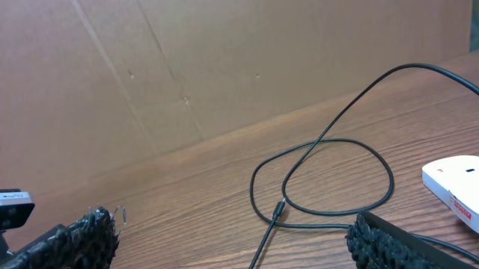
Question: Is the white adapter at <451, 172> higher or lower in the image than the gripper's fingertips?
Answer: higher

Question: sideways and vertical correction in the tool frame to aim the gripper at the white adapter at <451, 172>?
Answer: 237 mm to the right, 80 mm down

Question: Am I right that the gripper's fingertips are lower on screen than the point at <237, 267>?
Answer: no

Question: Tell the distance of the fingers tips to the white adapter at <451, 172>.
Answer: 295 mm

